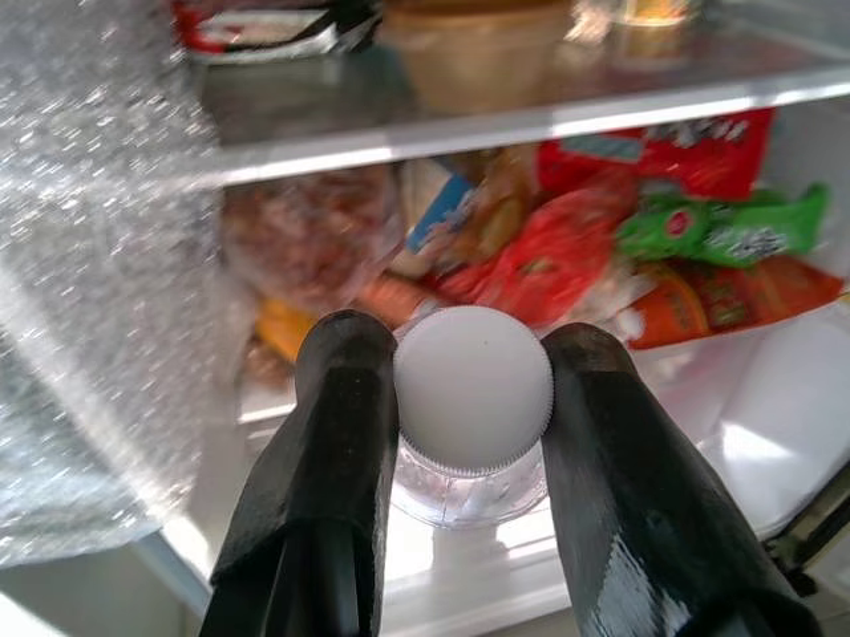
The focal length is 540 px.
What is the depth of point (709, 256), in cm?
48.5
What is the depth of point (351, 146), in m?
0.336
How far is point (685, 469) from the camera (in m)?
0.064
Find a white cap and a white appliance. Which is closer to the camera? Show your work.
White cap: pixel (473, 370), depth ≈ 9.0 cm
White appliance: pixel (760, 398), depth ≈ 63.7 cm
Compare the depths: 9.0 < 63.7
Answer: white cap
